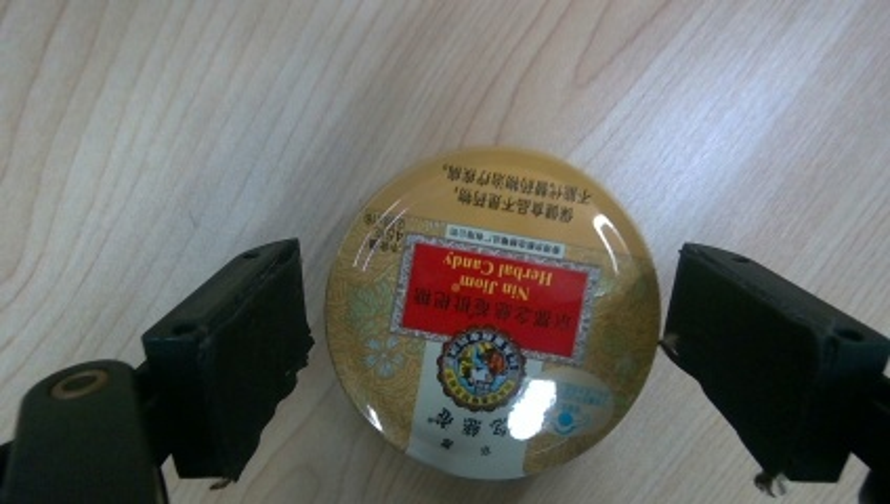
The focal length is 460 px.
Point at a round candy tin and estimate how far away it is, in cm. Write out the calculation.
Location: (492, 288)
Opposite edges: (328, 313), (658, 313)
Span in pixels = 658 - 328 = 330 px
Actual span ≈ 6.8 cm
Distance from the camera = focal length · actual span / span in pixels = 460 · 6.8 / 330 = 9.5 cm
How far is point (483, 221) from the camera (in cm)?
9.4
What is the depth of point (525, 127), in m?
0.116
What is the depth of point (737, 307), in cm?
7.5
